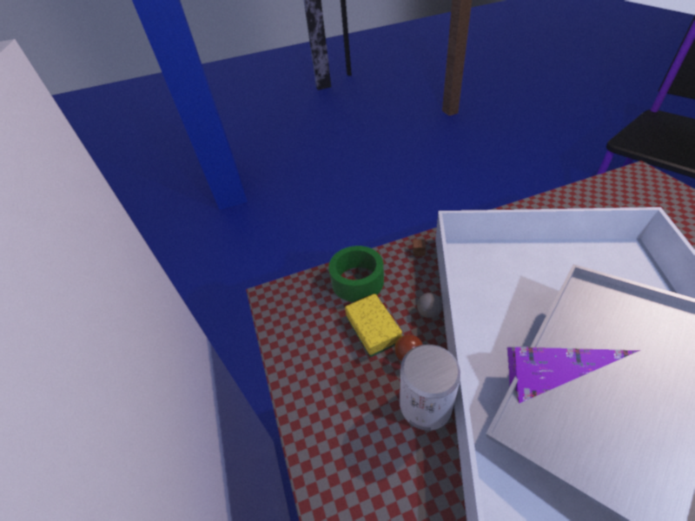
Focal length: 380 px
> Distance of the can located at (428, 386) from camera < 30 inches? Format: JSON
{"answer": true}
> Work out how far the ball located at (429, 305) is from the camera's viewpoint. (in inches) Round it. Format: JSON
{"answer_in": 25}
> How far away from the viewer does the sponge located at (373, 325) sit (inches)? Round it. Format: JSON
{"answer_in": 24}
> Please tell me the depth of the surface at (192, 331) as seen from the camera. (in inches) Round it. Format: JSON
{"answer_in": 28}
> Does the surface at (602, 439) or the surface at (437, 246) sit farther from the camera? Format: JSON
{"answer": "surface at (437, 246)"}
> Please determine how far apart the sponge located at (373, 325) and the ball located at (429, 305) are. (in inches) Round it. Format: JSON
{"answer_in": 4}
